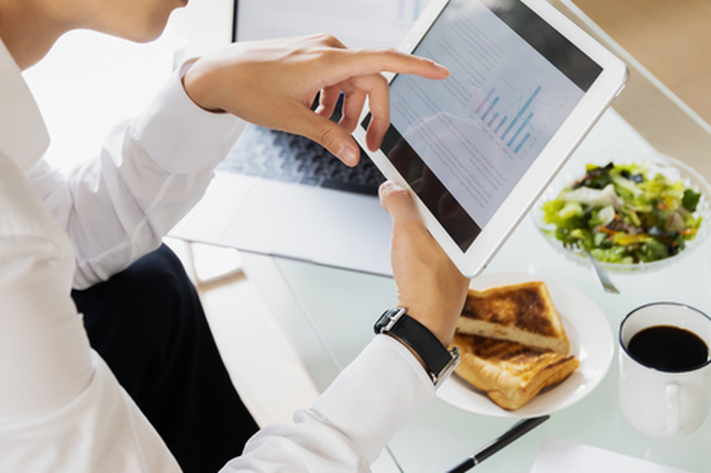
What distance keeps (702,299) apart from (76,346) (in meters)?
0.79

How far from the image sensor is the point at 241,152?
142 centimetres

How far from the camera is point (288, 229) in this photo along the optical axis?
127 cm

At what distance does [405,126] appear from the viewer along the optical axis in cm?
100

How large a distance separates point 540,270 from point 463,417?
0.30 m

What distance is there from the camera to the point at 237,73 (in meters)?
1.05

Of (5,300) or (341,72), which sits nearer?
(5,300)

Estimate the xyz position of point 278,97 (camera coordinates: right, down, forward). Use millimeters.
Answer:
(-93, -167, 1003)

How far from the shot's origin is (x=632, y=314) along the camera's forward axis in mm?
845

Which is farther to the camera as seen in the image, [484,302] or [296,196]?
[296,196]

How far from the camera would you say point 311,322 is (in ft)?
3.76

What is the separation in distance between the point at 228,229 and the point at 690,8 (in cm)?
215

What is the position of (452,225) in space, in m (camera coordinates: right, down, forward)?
(0.11, -0.01, 0.92)

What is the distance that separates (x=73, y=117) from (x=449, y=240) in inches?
55.0

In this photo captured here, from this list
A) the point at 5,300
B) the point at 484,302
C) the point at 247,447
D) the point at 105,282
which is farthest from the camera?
the point at 105,282

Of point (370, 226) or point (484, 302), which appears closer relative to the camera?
point (484, 302)

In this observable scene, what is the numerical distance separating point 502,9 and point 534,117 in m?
0.15

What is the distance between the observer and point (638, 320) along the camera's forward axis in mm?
852

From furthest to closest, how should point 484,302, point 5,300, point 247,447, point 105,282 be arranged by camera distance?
point 105,282
point 484,302
point 247,447
point 5,300

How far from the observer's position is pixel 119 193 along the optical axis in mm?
1144

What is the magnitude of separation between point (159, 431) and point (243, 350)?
2.22 ft

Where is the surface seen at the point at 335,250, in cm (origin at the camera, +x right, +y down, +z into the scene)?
(-3, 2, 123)

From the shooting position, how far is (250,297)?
6.90 feet
